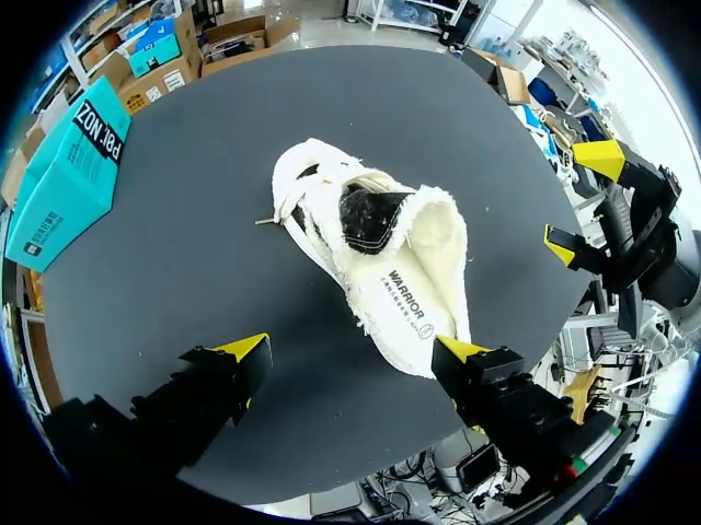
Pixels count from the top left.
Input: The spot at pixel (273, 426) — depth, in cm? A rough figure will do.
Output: 18 cm
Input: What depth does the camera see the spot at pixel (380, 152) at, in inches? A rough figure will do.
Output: 11 in
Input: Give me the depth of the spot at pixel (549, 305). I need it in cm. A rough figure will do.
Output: 26 cm
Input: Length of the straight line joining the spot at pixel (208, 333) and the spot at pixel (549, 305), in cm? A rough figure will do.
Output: 46 cm
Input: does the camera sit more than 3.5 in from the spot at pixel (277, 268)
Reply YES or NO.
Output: YES
